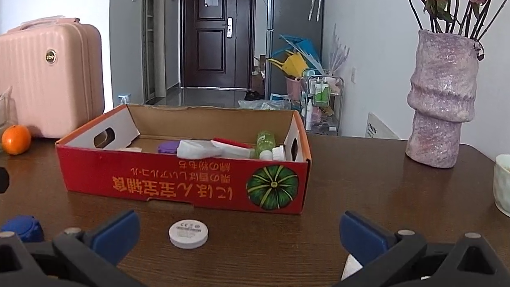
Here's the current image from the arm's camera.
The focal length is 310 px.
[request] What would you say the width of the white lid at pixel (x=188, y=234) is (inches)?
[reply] 1.6 in
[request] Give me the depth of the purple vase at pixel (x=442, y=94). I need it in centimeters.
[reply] 43.3 cm
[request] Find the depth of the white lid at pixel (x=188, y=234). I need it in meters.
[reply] 0.305 m
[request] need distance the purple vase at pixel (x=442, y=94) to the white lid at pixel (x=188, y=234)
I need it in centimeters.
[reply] 44.9 cm
